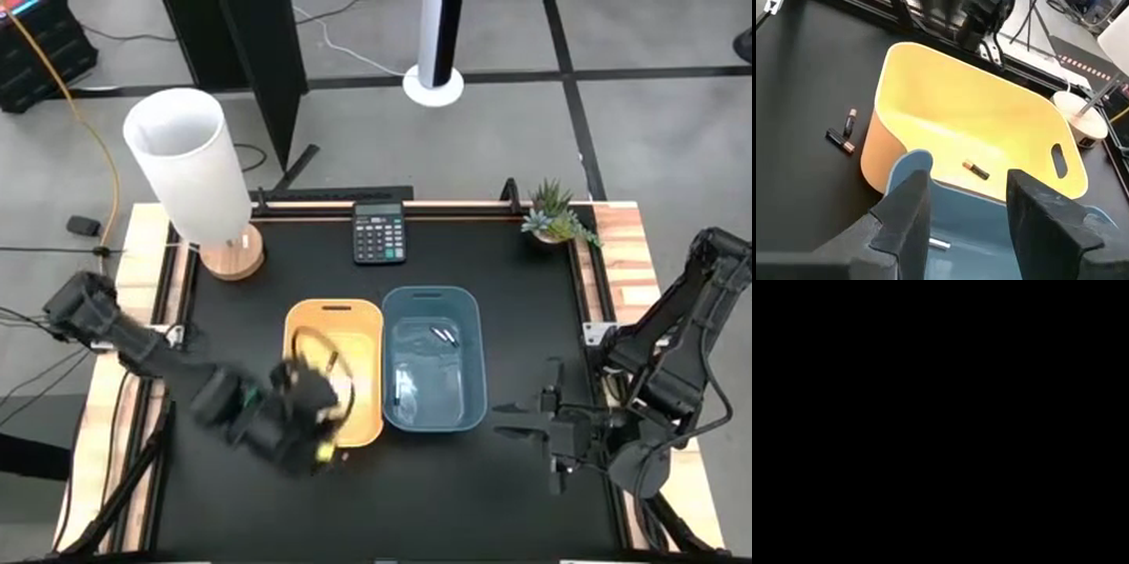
How far does the TCP still need to travel forward to reach the level of the silvery battery at [939, 244]? I need it in centimetres. Reply in plain English.

Estimated 23.1 cm.

sideways + vertical offset from gripper axis to the silvery battery at [939, 244]
I need it in centimetres. Reply in plain English.

Move 0.3 cm left and 21.2 cm down to align with the silvery battery at [939, 244].

